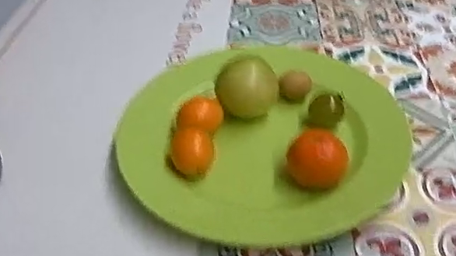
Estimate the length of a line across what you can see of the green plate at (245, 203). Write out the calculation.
Physical size ≈ 21.5 cm
Edge pixels: (114, 147), (411, 147)
Size in pixels = 411 - 114 = 297 px
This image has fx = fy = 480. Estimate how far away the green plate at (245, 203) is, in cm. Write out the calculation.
Distance from the camera = focal length × physical size / size in pixels = 480 × 21.5 / 297 = 34.7 cm
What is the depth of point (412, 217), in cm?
31.5
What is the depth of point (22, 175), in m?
0.345
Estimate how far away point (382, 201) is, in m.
0.298
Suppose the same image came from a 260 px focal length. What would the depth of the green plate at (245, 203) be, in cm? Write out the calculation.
Distance from the camera = focal length × physical size / size in pixels = 260 × 21.5 / 297 = 18.8 cm
